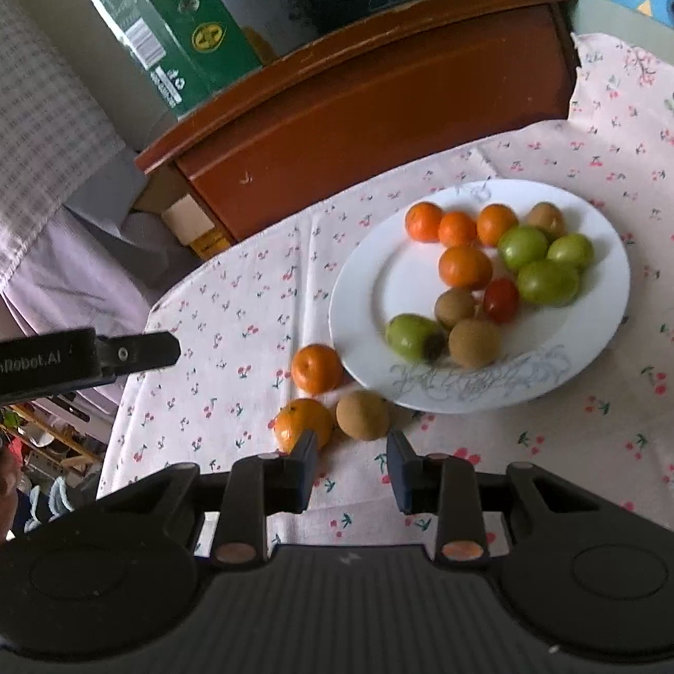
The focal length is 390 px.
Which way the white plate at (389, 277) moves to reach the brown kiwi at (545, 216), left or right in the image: right.
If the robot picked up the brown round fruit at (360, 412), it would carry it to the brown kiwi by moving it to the right in the frame.
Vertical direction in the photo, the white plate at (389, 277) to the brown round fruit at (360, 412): down.
